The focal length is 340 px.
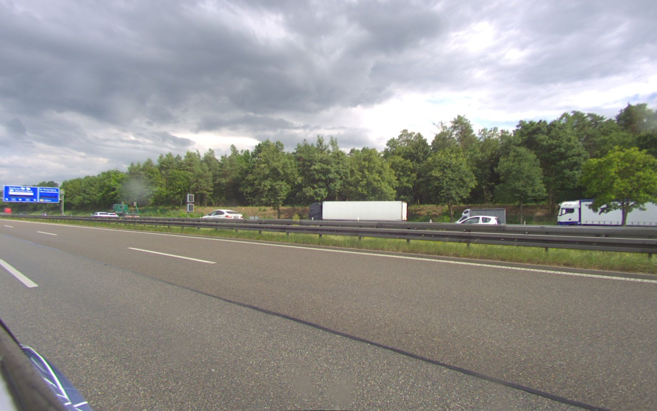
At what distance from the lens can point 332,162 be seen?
63.8 m

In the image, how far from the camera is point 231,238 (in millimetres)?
17123

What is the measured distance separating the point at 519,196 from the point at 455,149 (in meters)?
16.1

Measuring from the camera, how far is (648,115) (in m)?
66.0

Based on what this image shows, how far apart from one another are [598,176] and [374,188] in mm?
31794

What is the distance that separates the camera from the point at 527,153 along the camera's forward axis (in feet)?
158

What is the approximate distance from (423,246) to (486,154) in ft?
207

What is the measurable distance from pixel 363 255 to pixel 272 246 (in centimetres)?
446

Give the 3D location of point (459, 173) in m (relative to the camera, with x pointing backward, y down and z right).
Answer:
(-53.50, -4.75, 21.38)

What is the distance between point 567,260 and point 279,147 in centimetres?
6349

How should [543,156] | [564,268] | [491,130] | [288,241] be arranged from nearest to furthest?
[564,268] < [288,241] < [543,156] < [491,130]

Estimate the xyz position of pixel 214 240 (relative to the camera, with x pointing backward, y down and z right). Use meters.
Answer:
(-16.33, 1.70, -5.23)

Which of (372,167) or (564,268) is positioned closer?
(564,268)

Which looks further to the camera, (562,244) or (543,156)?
(543,156)

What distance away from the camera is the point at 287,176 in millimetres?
67275

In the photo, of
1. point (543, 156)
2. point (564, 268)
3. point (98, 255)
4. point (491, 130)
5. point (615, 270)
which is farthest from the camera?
point (491, 130)

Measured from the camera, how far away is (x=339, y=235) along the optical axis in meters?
13.0

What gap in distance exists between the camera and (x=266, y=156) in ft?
215

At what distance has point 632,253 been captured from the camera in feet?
29.8

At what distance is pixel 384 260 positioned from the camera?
9.17 meters

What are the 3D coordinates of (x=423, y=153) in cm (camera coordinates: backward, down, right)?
(-6717, -972, 1973)

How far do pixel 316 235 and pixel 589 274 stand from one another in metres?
9.93
